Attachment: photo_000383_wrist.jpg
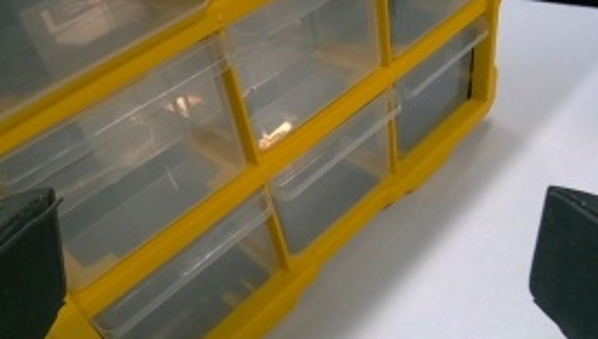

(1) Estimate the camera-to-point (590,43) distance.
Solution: around 534 millimetres
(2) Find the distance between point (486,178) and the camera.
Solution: around 407 millimetres
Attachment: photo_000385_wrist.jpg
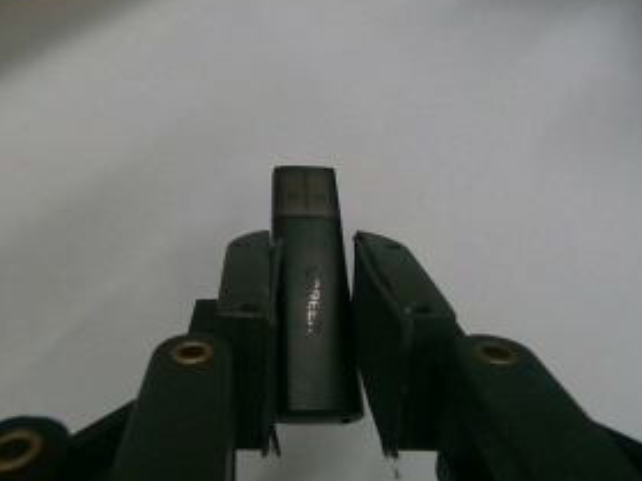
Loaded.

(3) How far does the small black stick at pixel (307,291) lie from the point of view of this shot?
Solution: around 91 millimetres
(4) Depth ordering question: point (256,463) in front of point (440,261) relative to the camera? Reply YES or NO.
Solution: YES
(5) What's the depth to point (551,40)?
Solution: around 256 millimetres
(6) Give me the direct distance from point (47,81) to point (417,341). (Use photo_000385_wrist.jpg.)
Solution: around 179 millimetres
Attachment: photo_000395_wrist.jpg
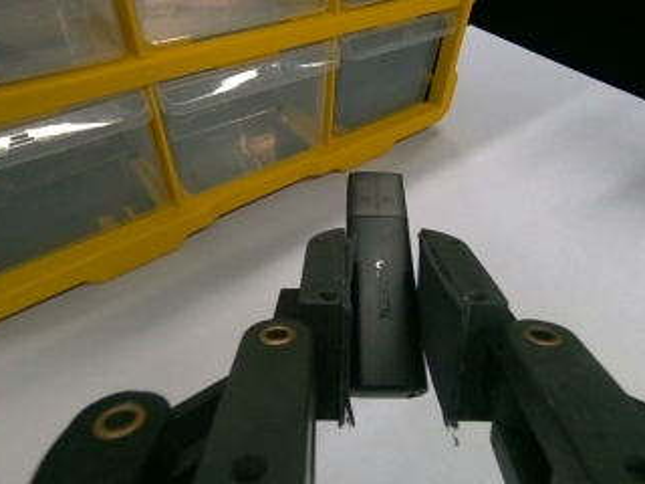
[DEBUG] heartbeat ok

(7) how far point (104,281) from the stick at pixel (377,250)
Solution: around 218 millimetres
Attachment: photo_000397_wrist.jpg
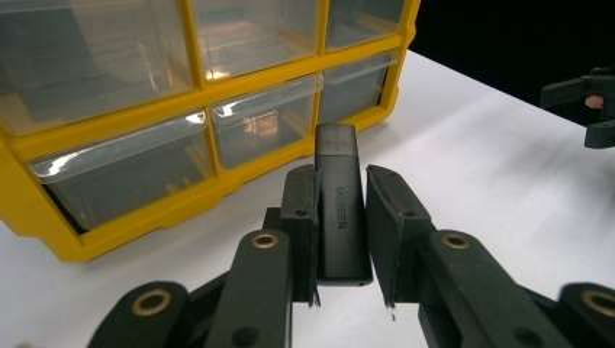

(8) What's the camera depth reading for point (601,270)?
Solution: around 290 millimetres
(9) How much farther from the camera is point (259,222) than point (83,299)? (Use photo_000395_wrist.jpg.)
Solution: around 51 millimetres
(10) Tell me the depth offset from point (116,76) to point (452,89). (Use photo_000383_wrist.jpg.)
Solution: around 234 millimetres
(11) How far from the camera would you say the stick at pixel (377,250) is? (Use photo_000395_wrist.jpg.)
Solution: around 98 millimetres
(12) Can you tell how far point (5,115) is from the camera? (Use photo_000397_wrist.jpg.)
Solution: around 173 millimetres
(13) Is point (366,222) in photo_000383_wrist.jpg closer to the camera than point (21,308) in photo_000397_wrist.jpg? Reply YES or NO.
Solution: NO
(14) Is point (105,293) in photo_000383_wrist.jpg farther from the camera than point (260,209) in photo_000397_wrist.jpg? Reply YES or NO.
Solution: NO
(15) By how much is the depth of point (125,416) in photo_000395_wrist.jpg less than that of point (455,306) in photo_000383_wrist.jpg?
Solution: 262 millimetres
